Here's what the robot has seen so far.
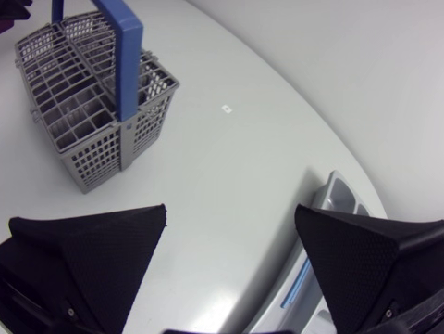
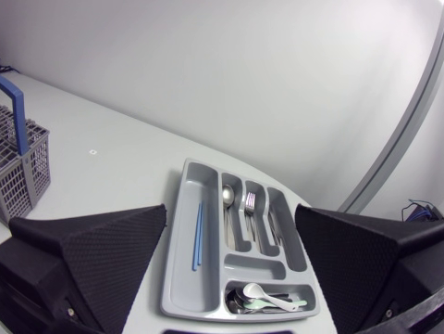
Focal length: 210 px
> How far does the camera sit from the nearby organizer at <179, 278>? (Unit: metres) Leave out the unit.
0.307
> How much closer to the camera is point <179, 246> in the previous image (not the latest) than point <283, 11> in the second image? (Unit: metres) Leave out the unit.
0.243
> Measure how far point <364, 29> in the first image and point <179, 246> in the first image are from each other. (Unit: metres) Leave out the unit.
0.585
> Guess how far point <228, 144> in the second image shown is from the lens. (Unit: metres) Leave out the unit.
0.750
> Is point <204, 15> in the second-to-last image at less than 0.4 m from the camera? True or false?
False
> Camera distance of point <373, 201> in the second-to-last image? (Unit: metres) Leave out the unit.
0.499
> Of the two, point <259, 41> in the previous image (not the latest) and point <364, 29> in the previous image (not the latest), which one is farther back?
point <259, 41> in the previous image (not the latest)
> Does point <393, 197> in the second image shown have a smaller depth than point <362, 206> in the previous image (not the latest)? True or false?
False
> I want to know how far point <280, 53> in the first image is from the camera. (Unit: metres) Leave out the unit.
0.521
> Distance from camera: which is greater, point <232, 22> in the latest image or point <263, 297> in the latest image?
point <232, 22> in the latest image
